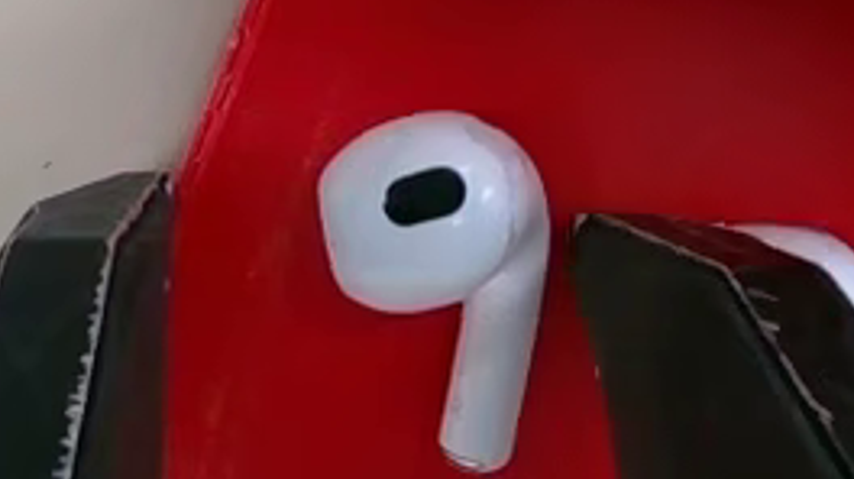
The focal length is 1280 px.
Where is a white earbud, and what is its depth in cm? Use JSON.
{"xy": [428, 208], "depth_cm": 10.3}
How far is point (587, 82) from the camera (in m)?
0.106
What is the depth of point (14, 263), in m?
0.078
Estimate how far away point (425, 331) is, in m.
0.111
